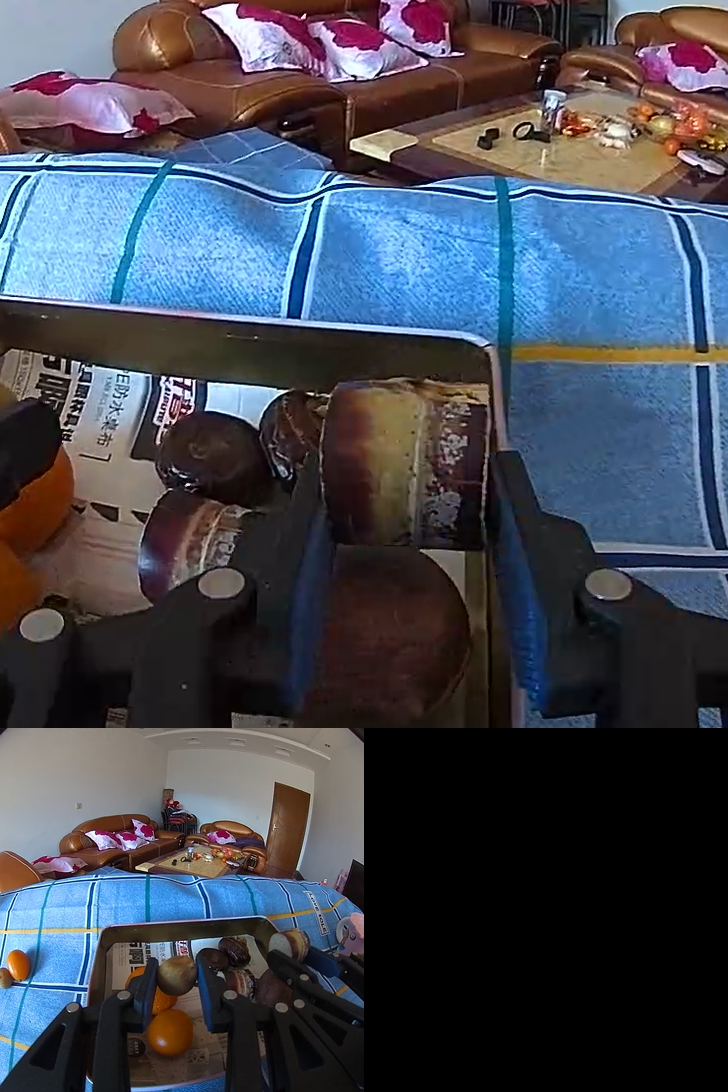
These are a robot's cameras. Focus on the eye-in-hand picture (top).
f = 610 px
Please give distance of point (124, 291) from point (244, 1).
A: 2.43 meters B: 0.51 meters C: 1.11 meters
A
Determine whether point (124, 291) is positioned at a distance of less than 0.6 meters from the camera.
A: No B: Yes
B
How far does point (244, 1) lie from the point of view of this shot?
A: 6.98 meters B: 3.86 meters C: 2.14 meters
C
